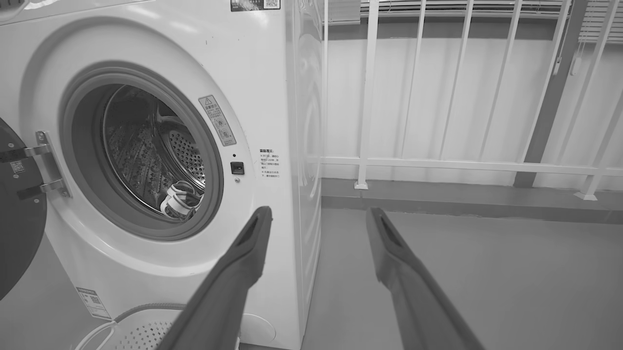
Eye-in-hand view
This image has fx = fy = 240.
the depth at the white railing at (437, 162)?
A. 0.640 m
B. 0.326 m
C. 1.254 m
C

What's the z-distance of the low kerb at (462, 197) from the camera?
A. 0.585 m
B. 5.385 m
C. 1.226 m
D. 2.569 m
C

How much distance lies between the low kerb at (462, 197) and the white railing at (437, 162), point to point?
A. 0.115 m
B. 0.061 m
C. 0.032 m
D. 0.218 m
D

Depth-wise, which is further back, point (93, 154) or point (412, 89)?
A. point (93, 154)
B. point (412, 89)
B

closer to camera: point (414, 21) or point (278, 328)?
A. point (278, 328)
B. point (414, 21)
A

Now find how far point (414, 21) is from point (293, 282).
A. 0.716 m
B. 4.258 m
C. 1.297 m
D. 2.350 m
C

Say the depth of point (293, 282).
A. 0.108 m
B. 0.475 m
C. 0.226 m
B

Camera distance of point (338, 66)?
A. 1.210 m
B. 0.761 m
A

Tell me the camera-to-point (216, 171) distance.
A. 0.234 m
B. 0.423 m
B

